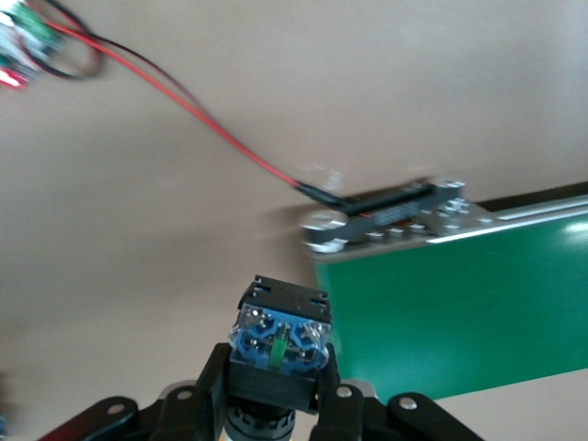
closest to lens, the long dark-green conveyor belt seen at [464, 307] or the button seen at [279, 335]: The button.
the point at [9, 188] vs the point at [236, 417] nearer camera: The point at [236, 417].
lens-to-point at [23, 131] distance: 25.5 centimetres.
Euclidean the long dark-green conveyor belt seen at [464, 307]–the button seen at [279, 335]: 18.9 centimetres.
